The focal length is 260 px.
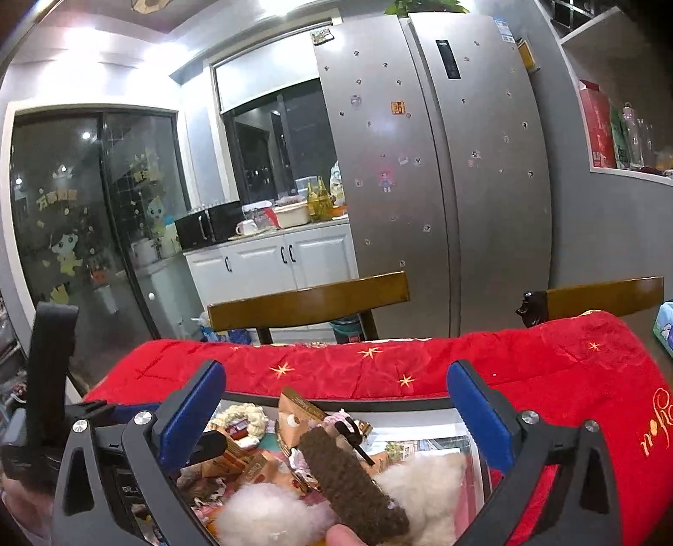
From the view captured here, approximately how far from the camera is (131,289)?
1374 millimetres

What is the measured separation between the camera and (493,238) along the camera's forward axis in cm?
92.8

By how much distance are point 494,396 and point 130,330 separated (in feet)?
6.334

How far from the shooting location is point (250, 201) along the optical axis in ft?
6.636

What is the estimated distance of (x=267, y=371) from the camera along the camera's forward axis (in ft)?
1.133

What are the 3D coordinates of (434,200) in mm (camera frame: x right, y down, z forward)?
(378, -284, 942)

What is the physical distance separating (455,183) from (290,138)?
1.366 m

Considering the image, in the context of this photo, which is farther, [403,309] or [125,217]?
[125,217]

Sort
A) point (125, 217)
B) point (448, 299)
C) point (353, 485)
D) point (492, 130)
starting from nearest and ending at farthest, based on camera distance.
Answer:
point (353, 485), point (492, 130), point (448, 299), point (125, 217)

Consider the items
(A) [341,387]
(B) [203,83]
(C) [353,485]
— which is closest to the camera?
(C) [353,485]

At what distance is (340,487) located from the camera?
0.361ft

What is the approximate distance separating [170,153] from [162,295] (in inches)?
46.94

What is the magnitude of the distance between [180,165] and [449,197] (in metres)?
2.109

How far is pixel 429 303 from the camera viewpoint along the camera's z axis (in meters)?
1.093

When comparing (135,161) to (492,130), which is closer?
(492,130)

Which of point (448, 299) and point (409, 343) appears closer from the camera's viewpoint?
point (409, 343)

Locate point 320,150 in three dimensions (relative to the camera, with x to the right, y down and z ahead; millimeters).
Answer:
(-117, -883, 1755)

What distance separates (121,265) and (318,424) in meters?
1.788

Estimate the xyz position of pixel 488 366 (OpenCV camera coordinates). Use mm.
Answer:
(181, 109, 260)

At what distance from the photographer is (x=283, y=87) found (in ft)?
5.227

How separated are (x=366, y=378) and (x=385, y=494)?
195 mm

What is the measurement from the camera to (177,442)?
0.059 metres

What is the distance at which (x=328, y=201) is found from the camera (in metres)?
1.545
